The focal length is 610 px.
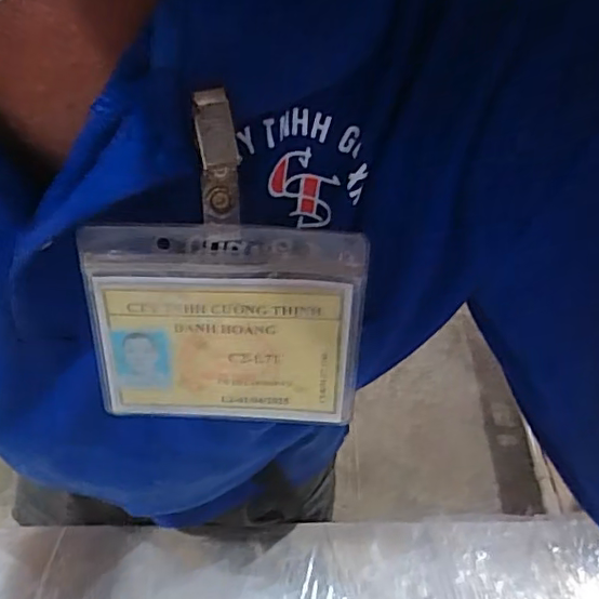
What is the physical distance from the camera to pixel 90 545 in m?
0.56

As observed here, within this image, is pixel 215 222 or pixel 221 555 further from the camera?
pixel 221 555

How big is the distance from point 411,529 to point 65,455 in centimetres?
35.8

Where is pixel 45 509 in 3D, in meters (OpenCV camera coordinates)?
(-0.268, 0.222, 0.648)

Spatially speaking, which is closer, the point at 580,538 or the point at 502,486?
the point at 580,538

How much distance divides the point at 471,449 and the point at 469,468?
0.07 meters

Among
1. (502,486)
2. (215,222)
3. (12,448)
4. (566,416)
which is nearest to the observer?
(215,222)

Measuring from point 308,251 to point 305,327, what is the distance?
0.03 metres

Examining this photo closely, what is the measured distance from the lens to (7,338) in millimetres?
278

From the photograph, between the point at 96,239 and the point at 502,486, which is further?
the point at 502,486

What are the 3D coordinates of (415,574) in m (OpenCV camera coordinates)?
(0.103, 0.245, 0.546)

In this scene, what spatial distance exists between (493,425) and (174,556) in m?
1.40

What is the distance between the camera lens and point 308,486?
598 mm

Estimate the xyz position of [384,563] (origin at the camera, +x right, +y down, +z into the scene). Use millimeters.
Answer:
(77, 238, 553)

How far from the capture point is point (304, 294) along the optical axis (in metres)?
0.22

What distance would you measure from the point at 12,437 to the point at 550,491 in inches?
49.26

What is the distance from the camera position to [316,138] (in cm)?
19.9

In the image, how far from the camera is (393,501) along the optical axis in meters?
1.59

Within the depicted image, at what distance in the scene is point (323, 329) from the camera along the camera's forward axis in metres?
0.22

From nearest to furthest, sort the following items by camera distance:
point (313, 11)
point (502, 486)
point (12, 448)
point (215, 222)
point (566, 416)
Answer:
point (313, 11) < point (215, 222) < point (566, 416) < point (12, 448) < point (502, 486)

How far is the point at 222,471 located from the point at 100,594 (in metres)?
0.25

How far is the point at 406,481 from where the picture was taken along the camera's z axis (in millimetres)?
1638

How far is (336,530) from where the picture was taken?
58.2 centimetres
